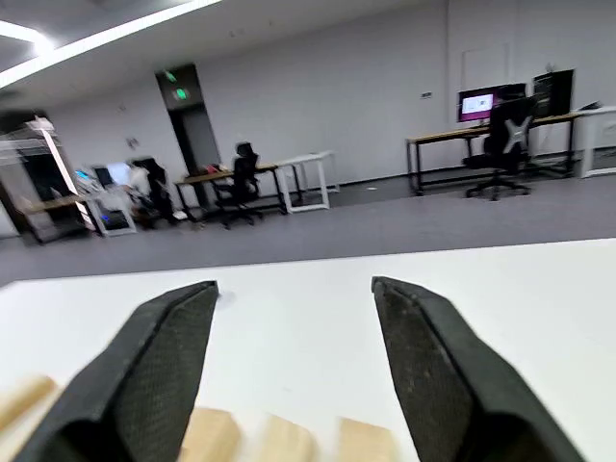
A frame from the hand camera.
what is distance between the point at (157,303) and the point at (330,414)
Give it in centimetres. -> 16.4 centimetres
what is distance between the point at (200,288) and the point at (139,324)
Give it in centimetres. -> 2.5 centimetres
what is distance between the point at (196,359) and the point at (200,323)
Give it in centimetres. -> 1.0 centimetres
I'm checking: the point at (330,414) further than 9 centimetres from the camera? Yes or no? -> Yes
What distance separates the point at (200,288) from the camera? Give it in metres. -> 0.089 metres
